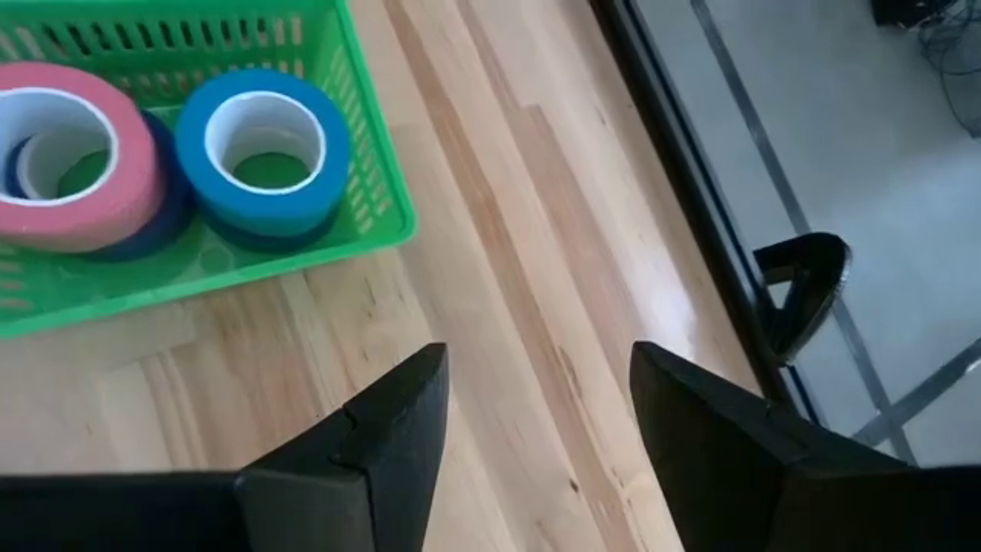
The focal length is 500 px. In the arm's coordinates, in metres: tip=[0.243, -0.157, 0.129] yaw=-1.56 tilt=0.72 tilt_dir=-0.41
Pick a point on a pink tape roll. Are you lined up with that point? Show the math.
Pink tape roll: at (59, 100)
Going straight down, the gripper lands at: (422, 394)
Error right in the image: about -0.139 m
Error up in the image: about 0.092 m
Image right, in the arm's axes = (cos(yaw), sin(yaw)) = (cos(-1.56), sin(-1.56)) = (0.011, -1.000)
Image up, in the arm's axes = (-sin(yaw), cos(yaw)) = (1.000, 0.011)
Move = error right * image right + error up * image up = -0.139 * (0.011, -1.000) + 0.092 * (1.000, 0.011) = (0.090, 0.140) m
New position = tip + move = (0.243, -0.157) + (0.090, 0.140) = (0.333, -0.017) m
Length of the move = sqrt(0.090^2 + 0.140^2) = 0.166 m
Lined up (within 0.02 m)? 0.166 >= 0.02, so no
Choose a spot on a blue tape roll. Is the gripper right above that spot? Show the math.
Blue tape roll: at (256, 112)
Going straight down, the gripper lands at: (422, 394)
Error right in the image: about -0.080 m
Error up in the image: about 0.105 m
Image right, in the arm's axes = (cos(yaw), sin(yaw)) = (cos(-1.56), sin(-1.56)) = (0.011, -1.000)
Image up, in the arm's axes = (-sin(yaw), cos(yaw)) = (1.000, 0.011)
Move = error right * image right + error up * image up = -0.080 * (0.011, -1.000) + 0.105 * (1.000, 0.011) = (0.104, 0.081) m
New position = tip + move = (0.243, -0.157) + (0.104, 0.081) = (0.347, -0.076) m
Length of the move = sqrt(0.104^2 + 0.081^2) = 0.132 m
Lined up (within 0.02 m)? 0.132 >= 0.02, so no
